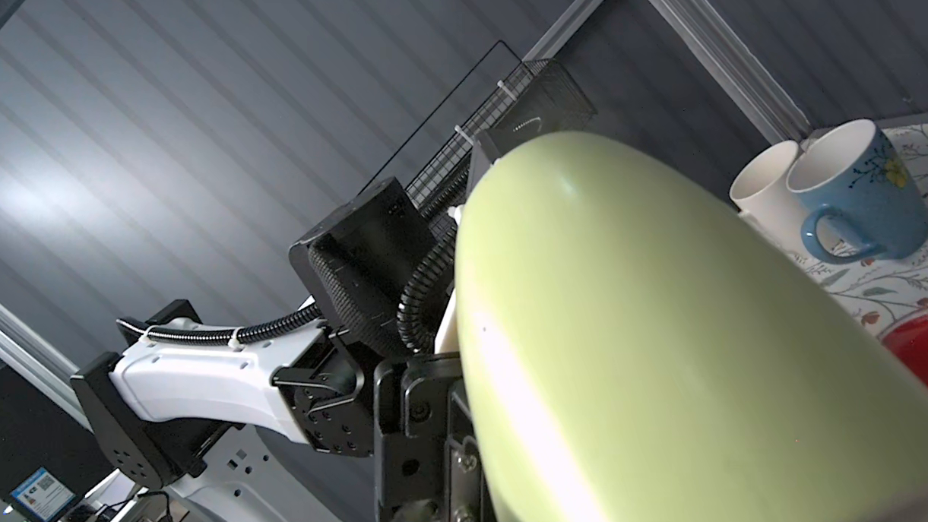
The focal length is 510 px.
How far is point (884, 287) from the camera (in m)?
0.445
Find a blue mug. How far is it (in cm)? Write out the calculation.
Location: (851, 182)
Endpoints: (826, 133), (878, 257)
Size in the image = √((878 − 826)² + (257 − 133)²) = 134 px
True size ≈ 11.5 cm
Distance = focal length × true size / size in the image = 510 × 11.5 / 134 = 43.8 cm
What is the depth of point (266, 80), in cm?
75.2
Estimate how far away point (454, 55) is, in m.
0.774
